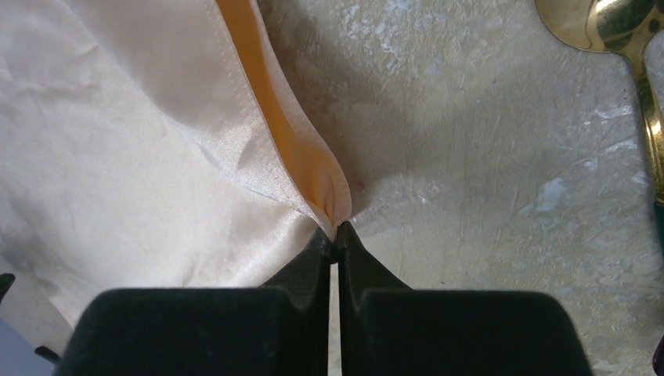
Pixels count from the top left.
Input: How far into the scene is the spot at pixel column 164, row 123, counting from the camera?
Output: About 0.199 m from the camera.
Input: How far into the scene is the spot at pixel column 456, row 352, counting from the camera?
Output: About 0.030 m from the camera.
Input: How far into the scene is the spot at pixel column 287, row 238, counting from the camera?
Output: About 0.203 m from the camera.
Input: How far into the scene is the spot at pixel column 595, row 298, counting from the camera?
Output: About 0.153 m from the camera.
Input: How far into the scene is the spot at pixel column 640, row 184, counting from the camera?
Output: About 0.123 m from the camera.
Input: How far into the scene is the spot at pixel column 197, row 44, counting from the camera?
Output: About 0.160 m from the camera.
